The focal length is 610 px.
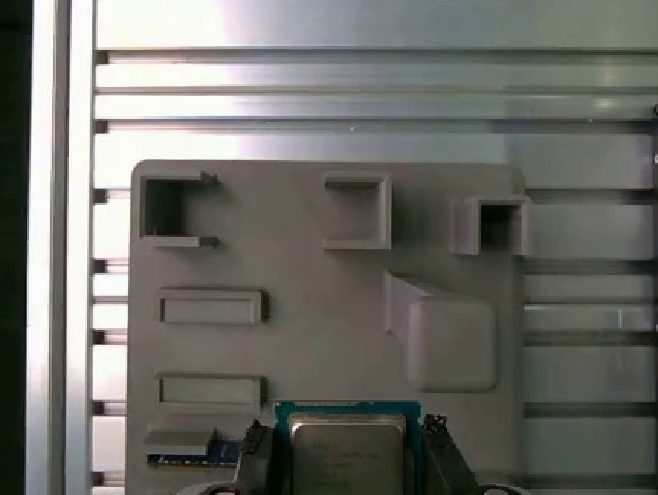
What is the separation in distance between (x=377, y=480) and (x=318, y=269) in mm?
187

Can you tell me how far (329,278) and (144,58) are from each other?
0.540 feet

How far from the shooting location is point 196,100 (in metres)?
0.34

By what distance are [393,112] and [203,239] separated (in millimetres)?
129

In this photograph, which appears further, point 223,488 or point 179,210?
point 179,210

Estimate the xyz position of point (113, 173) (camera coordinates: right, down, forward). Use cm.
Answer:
(-12.3, -4.2, 33.9)

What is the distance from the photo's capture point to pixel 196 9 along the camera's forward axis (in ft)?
1.11

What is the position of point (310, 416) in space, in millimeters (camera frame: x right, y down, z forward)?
(-5, 43, 155)

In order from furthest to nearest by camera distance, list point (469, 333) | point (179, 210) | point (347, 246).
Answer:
point (179, 210)
point (347, 246)
point (469, 333)

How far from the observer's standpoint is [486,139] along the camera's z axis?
13.42 inches

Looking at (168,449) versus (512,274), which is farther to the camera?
(512,274)

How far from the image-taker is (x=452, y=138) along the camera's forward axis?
0.34 m

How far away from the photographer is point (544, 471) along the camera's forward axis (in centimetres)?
34.7

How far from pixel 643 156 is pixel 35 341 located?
361 millimetres

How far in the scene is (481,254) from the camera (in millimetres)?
337

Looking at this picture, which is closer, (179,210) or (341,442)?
(341,442)

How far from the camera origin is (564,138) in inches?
13.45

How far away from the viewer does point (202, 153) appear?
339 mm

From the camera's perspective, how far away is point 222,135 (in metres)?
0.34

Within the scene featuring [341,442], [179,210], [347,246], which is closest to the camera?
[341,442]

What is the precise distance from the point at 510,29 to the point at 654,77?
8.6 cm

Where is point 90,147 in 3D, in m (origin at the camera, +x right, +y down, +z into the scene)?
(-0.136, -0.057, 0.339)

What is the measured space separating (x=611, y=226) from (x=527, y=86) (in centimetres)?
9.3
